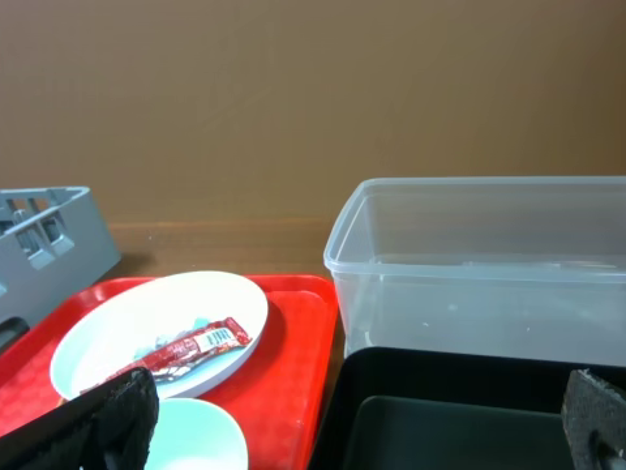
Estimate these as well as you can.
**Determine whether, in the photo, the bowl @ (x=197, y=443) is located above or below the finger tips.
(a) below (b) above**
(a)

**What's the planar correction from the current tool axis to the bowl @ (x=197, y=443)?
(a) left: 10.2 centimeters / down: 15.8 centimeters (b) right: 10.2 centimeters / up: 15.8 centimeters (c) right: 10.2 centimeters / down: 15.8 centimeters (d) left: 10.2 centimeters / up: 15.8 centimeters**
(a)

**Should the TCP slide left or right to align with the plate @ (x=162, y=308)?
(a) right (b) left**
(b)

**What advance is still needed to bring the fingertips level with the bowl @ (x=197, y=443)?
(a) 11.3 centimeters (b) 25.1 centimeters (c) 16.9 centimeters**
(a)

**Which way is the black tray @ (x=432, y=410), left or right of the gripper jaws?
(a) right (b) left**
(a)

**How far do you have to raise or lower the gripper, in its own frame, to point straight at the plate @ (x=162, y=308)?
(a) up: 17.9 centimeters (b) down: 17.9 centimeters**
(b)

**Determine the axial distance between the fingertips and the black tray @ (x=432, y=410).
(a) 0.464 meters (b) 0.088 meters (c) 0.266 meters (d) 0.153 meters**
(d)

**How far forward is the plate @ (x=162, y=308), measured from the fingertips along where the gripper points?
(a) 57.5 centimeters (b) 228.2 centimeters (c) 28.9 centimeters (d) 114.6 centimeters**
(c)

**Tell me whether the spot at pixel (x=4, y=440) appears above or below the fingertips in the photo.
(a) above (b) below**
(b)

